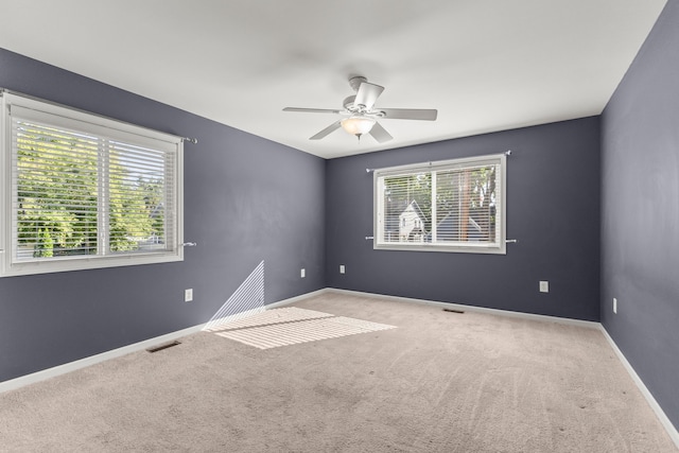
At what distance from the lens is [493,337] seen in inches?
129

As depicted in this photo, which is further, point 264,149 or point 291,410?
point 264,149

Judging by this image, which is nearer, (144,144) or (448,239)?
(144,144)

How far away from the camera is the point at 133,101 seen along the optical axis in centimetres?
296

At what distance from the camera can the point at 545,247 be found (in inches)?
152

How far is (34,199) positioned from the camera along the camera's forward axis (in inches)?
93.0

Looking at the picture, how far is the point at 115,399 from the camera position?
2.11m

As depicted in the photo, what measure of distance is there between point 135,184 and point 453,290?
3.94m

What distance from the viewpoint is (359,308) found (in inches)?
177

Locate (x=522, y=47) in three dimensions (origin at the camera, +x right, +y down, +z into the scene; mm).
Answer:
(1242, -1217, 2211)

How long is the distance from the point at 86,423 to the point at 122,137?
222 centimetres

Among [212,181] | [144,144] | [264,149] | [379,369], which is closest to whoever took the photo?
[379,369]

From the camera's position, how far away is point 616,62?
2414 mm

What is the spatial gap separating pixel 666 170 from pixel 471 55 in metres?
1.37

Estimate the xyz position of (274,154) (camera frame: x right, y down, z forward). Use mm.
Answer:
(-913, -1010, 4559)

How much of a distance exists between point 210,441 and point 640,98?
11.4 ft

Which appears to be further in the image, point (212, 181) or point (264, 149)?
point (264, 149)

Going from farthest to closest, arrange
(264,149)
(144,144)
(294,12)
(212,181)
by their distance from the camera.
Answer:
(264,149)
(212,181)
(144,144)
(294,12)

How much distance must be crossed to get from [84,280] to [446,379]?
9.59 feet

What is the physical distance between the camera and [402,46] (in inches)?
86.0

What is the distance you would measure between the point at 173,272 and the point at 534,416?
3219 mm

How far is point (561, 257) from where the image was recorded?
3.76 m

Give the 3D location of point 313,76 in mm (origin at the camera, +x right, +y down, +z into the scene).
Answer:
(-210, -1208, 2631)
